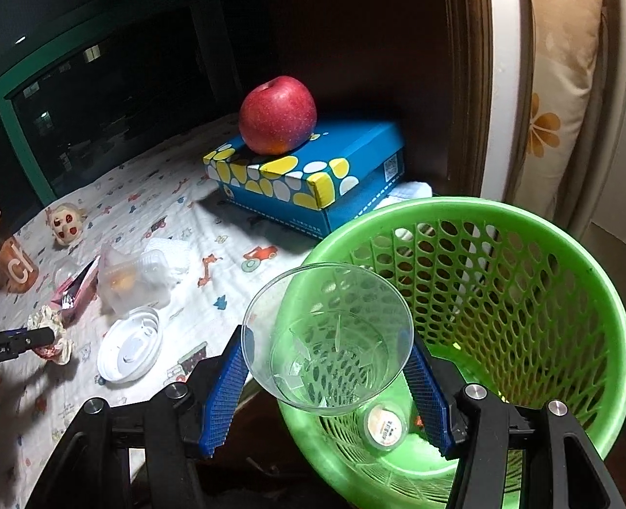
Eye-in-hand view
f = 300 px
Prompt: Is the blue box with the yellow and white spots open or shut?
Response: Shut

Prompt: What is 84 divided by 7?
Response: 84 divided by 7 is 12.

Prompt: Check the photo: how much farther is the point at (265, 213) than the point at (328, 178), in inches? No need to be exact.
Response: roughly 4 in

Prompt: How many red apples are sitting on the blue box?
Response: There is one red apple on the blue box.

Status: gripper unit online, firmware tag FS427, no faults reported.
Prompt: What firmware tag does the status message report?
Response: The reported firmware tag is FS427.

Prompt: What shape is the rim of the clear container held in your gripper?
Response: Round

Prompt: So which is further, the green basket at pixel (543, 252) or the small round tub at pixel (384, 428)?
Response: the small round tub

